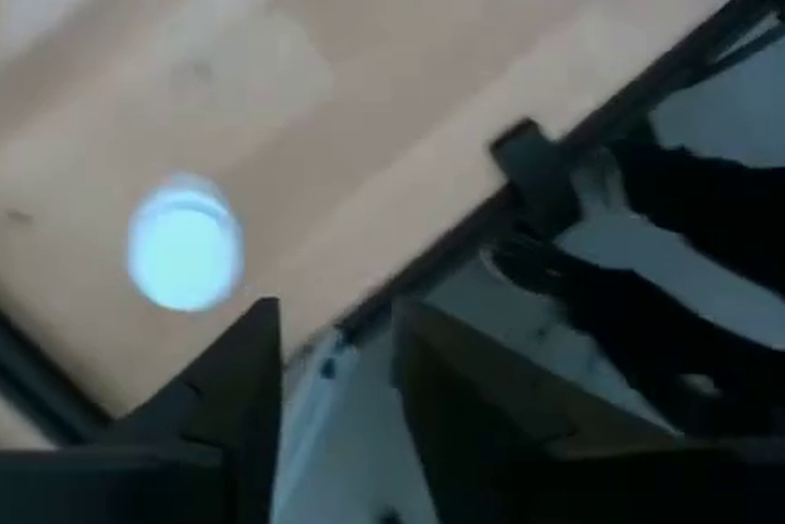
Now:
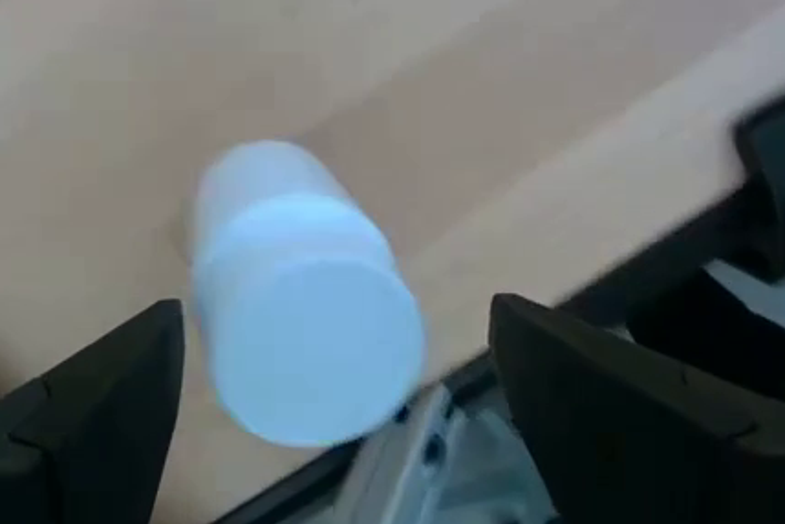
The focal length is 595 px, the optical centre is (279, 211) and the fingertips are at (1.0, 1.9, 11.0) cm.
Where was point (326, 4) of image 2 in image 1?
[224, 101]
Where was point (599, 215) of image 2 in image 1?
[410, 211]
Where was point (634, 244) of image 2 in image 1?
[439, 230]
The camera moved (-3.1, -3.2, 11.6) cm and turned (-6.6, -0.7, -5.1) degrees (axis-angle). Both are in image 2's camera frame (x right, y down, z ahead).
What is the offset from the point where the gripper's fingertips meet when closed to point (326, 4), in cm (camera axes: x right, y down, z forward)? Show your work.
Match in image 1: (224, 101)
Lens distortion: small
With the camera's turn undone = (224, 101) rotated by (6.6, 0.7, 5.1) degrees = (243, 24)
Parallax in x = 243 - 326 = -83 px
Pixels from centre = 243 - 279 = -36 px
Depth = (focal length · move right - pixels from centre · move ahead) / parallax = (595 · (-3.1) - (-36) · 11.6) / (-83) = (-1844.5 - (-417.6)) / (-83) = -1426.9 / (-83) = 17.2 cm
Right of the camera = (x - centre x) · depth / focal length = (326 - 279) · 17.2 / 595 = 1.4 cm
Down from the camera = (y - centre y) · depth / focal length = (4 - 211) · 17.2 / 595 = -6.0 cm
From the fingertips = (right, down, depth) - fingertips = (1.4, -6.0, 17.2) - (1.0, 1.9, 11.0) = (0.4, -7.9, 6.2) cm
Between the fingers? no
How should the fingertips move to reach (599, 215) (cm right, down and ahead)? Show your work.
Match in image 1: (410, 211)
Lens distortion: small
With the camera's turn undone = (410, 211) rotated by (6.6, 0.7, 5.1) degrees = (421, 154)
Parallax in x = 421 - 599 = -178 px
Pixels from centre = 421 - 279 = 142 px
Depth = (focal length · move right - pixels from centre · move ahead) / parallax = (595 · (-3.1) - 142 · 11.6) / (-178) = (-1844.5 - 1647.2) / (-178) = -3491.7 / (-178) = 19.6 cm
Right of the camera = (x - centre x) · depth / focal length = (599 - 279) · 19.6 / 595 = 10.5 cm
Down from the camera = (y - centre y) · depth / focal length = (215 - 211) · 19.6 / 595 = 0.1 cm
From the fingertips = (right, down, depth) - fingertips = (10.5, 0.1, 19.6) - (1.0, 1.9, 11.0) = (9.5, -1.8, 8.6) cm
Between the fingers? no
